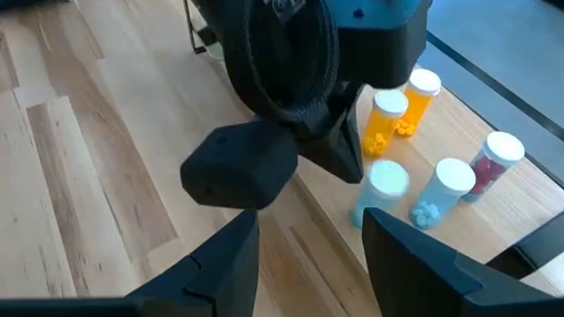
Side of the bottle at (451, 182) with respect to the end effector: left or right?
Hmm, right.
Side of the white cap at (503, 149) with respect to the end effector: left or right?
Hmm, right.
